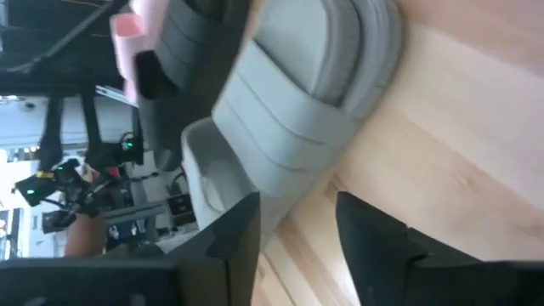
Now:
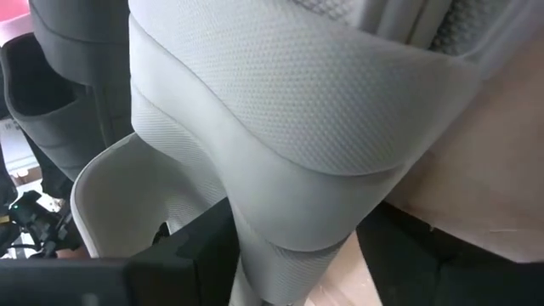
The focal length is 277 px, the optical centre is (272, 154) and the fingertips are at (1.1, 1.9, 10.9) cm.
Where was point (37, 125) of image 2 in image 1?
[148, 104]
